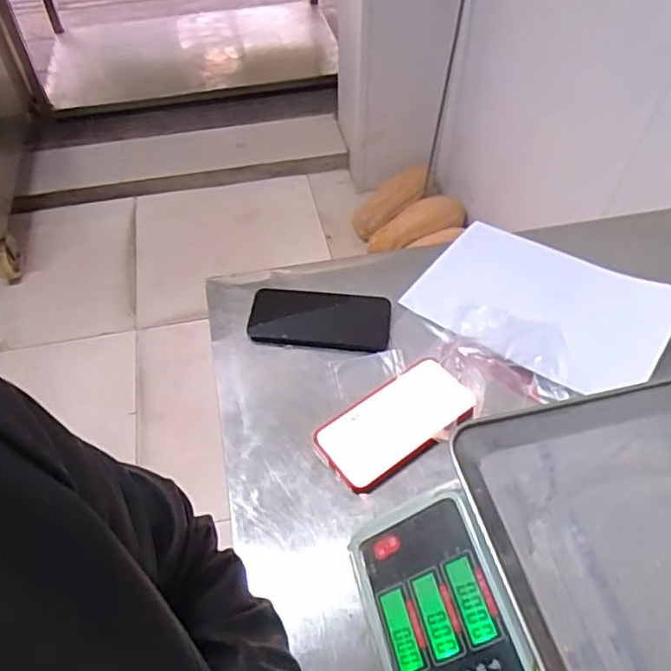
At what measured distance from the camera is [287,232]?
1950mm

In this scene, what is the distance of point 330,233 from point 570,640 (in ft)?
5.391

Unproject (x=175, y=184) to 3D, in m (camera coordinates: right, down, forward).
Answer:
(-0.531, -0.502, 1.993)

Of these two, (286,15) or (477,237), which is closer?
(477,237)

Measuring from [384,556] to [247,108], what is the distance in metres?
1.950

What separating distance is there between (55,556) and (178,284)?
5.630ft

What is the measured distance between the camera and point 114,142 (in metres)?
2.067

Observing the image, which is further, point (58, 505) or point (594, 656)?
point (594, 656)

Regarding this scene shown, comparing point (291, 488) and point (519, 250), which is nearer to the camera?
point (291, 488)

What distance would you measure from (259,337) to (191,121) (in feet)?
5.524

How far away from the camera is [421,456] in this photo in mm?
595

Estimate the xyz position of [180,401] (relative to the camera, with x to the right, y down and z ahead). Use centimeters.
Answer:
(-40.6, 17.3, 158.3)

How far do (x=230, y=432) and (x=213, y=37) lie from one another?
2.349 metres

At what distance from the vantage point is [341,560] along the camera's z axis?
544 millimetres

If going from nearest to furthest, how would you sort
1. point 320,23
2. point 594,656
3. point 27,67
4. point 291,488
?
point 594,656
point 291,488
point 27,67
point 320,23

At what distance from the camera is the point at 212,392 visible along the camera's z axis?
1.583 metres

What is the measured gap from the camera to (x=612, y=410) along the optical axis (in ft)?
1.591

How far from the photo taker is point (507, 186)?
1.816m

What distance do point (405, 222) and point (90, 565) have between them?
171.2 cm

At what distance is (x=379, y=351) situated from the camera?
2.191 ft

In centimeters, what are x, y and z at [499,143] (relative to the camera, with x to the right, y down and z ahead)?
(47.2, -55.3, 175.0)

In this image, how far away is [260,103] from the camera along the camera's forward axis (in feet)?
7.207

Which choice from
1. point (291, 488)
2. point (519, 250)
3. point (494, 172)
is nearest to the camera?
point (291, 488)
